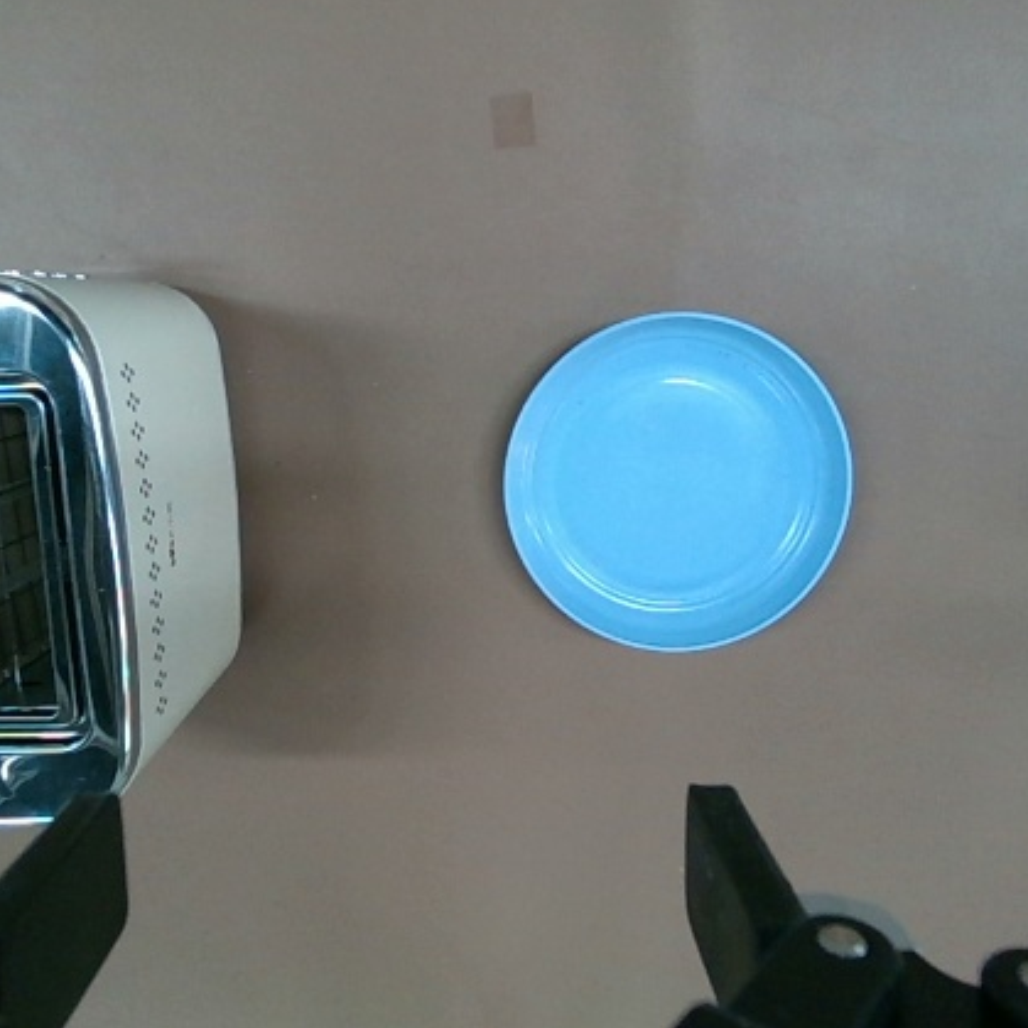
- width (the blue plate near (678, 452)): 20cm
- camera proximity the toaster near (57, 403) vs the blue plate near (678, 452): the toaster
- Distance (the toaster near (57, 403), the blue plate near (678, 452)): 34cm
